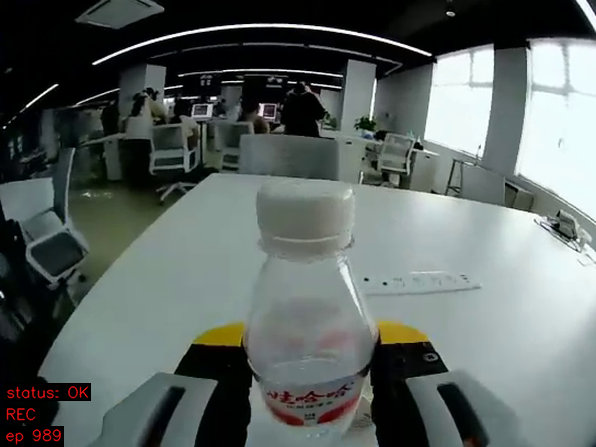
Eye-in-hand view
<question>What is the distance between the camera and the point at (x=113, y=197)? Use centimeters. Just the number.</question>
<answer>248.2</answer>
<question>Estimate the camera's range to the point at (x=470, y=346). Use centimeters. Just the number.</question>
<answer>23.3</answer>
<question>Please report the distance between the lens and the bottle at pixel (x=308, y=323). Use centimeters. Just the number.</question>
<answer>6.6</answer>
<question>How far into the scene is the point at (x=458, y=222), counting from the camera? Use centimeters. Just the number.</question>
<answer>64.8</answer>
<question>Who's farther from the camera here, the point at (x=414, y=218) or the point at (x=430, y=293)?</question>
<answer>point at (x=414, y=218)</answer>
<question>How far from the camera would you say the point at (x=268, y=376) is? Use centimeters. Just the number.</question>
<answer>6.9</answer>
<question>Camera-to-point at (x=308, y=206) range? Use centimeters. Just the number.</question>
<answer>6.3</answer>
